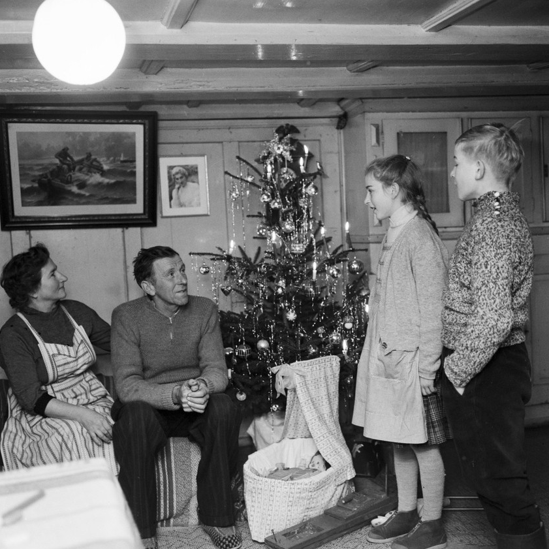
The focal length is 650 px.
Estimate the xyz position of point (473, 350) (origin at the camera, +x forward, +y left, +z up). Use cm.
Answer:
(194, -60, -23)

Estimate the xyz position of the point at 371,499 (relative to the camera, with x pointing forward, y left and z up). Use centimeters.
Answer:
(288, -43, -100)

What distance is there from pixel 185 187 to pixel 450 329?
7.18 feet

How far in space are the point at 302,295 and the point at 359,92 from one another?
112cm

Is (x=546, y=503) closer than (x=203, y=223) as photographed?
Yes

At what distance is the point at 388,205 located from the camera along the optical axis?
8.09ft

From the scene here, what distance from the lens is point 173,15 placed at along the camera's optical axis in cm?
225

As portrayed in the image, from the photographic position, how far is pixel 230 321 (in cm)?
346

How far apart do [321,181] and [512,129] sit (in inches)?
78.0

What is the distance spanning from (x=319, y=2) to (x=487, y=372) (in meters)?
1.39

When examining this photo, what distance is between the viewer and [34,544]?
1117 mm

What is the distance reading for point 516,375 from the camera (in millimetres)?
1991

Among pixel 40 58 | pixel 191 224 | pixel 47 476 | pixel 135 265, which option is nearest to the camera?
pixel 47 476

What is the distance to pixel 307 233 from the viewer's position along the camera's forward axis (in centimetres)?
372

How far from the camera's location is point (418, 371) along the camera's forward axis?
234 cm

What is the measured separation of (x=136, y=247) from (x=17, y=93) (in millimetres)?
1124

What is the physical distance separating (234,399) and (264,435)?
0.26 m

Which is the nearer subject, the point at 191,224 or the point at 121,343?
the point at 121,343

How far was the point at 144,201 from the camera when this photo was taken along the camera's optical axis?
3.73m

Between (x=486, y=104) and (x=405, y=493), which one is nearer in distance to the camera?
(x=405, y=493)

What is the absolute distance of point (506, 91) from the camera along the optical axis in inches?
145

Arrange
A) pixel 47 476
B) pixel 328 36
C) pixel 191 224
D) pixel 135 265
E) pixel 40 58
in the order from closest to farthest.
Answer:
pixel 47 476 < pixel 40 58 < pixel 328 36 < pixel 135 265 < pixel 191 224

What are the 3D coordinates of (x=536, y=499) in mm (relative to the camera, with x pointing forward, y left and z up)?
(2911, -1178, -1011)
